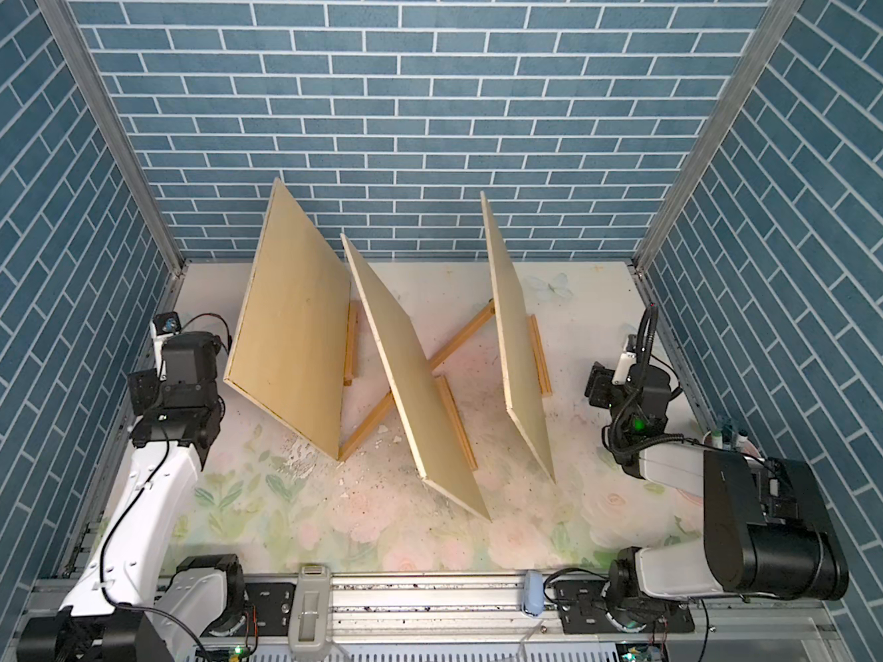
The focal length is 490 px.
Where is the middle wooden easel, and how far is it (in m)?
(348, 374), 0.966 m
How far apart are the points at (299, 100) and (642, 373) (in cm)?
77.8
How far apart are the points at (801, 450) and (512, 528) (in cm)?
48.2
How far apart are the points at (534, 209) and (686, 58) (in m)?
0.397
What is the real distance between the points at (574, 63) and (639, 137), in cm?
23.7
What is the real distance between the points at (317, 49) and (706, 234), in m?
0.864
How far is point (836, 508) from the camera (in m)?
0.734
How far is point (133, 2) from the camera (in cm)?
81.2
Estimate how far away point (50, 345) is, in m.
0.809
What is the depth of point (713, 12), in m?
0.833
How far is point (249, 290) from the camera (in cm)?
74.7
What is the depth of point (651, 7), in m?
0.821
